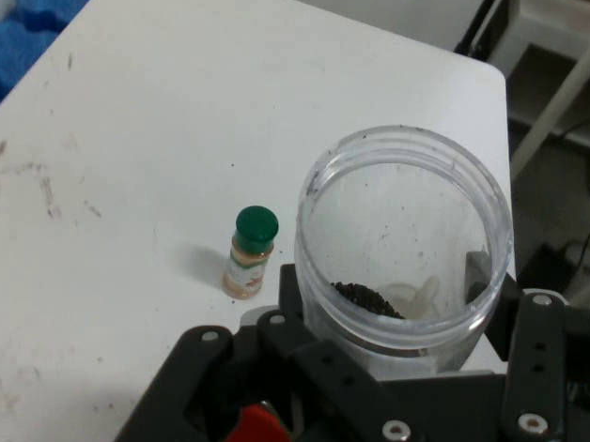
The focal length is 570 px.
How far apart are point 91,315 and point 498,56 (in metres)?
1.098

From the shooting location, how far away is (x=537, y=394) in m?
0.105

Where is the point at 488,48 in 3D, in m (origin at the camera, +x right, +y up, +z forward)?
(0.453, 0.406, 1.344)

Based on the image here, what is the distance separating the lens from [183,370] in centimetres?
12.5

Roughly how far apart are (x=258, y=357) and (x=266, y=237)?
326 millimetres

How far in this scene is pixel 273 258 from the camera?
0.575 m

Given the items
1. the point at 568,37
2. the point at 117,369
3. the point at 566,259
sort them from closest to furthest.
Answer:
the point at 117,369, the point at 568,37, the point at 566,259

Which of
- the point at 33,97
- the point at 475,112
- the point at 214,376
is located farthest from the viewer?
the point at 475,112

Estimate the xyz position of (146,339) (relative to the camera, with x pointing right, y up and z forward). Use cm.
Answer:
(-12.9, -10.3, 49.5)

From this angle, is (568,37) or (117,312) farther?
(568,37)

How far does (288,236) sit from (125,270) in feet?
0.548

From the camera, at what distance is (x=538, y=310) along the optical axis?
0.458ft

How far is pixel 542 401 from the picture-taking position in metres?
0.103

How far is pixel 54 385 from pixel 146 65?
406mm

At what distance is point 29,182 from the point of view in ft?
1.850

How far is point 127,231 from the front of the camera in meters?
0.556

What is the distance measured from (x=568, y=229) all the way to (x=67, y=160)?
1295 mm

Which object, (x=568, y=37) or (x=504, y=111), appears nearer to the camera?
(x=504, y=111)

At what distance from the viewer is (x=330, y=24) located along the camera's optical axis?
0.848m

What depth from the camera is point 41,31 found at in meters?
0.796

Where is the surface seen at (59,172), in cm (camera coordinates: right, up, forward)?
(-23.8, 5.0, 58.0)

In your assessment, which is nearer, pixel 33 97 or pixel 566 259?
pixel 33 97
